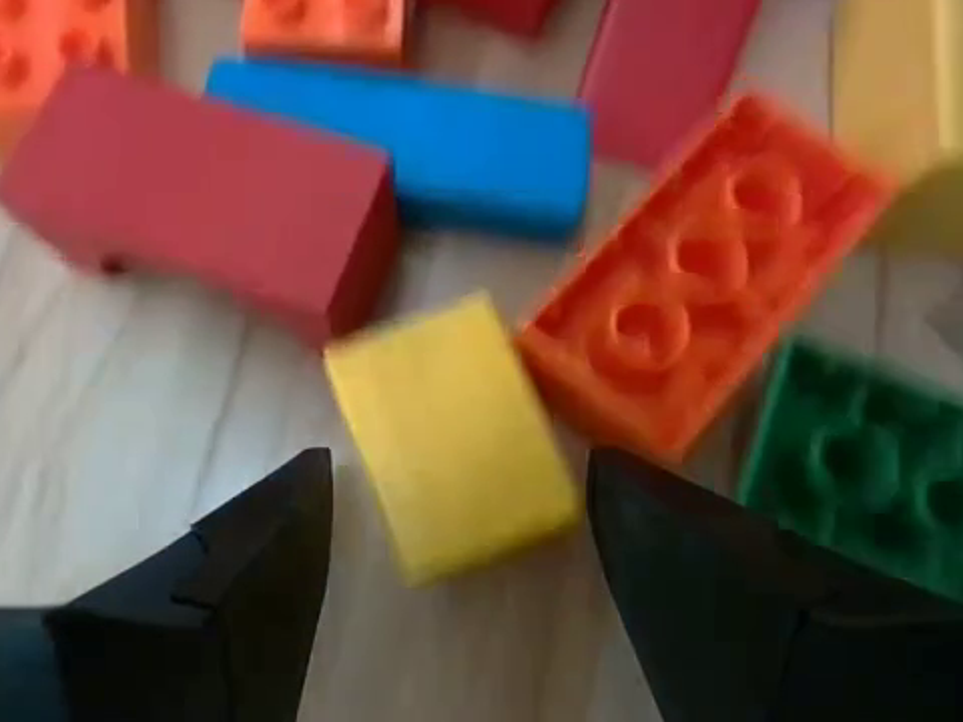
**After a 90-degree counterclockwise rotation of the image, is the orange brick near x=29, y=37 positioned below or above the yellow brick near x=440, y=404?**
Below.

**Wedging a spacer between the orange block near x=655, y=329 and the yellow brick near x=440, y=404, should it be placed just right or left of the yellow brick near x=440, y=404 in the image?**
Right.

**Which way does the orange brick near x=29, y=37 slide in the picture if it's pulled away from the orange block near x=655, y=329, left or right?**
Left.

